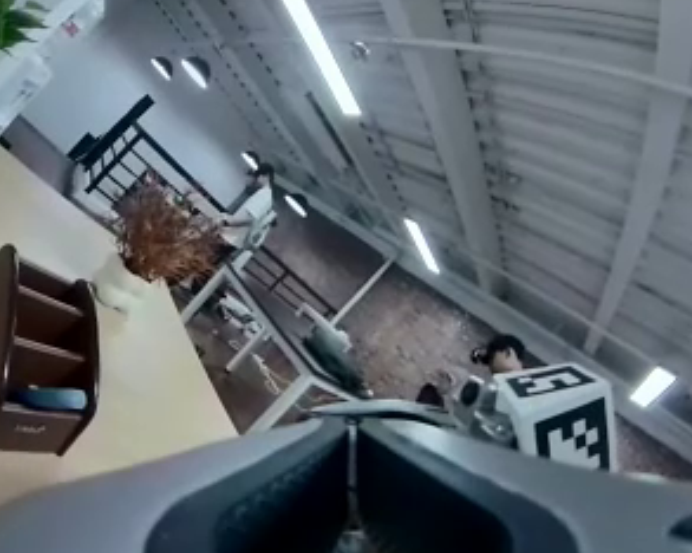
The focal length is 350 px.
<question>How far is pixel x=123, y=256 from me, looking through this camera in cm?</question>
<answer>55</answer>
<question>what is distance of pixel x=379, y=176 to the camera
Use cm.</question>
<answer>382</answer>
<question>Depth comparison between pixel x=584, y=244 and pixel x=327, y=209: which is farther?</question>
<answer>pixel x=327, y=209</answer>
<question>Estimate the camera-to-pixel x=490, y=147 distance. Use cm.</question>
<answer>258</answer>
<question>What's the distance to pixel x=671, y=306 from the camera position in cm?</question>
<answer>230</answer>
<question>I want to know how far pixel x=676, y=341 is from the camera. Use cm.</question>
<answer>252</answer>
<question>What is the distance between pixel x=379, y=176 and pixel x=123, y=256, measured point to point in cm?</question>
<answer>352</answer>
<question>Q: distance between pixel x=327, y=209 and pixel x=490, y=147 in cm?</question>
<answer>221</answer>
